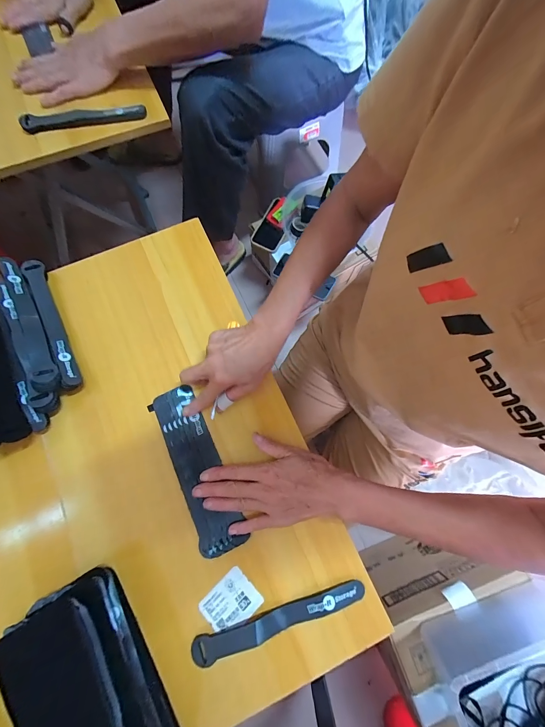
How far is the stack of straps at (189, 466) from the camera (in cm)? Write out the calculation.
Endpoints: (169, 390), (227, 552)
Physical size ≈ 21.2 cm
Apparent size = √((227 − 169)² + (552 − 390)²) = 172 px
Focal length ≈ 280 px
Depth = focal length × physical size ÷ apparent size = 280 × 21.2 ÷ 172 = 34.5 cm
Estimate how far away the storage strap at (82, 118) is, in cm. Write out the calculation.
Endpoints: (20, 125), (146, 114)
Physical size ≈ 20.7 cm
Apparent size = √((146 − 20)² + (125 − 114)²) = 126 px
Depth = focal length × physical size ÷ apparent size = 280 × 20.7 ÷ 126 = 46.0 cm
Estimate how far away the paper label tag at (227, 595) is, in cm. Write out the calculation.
Endpoints: (206, 621), (252, 583)
Physical size ≈ 6.6 cm
Apparent size = √((252 − 206)² + (621 − 583)²) = 60 px
Depth = focal length × physical size ÷ apparent size = 280 × 6.6 ÷ 60 = 30.8 cm
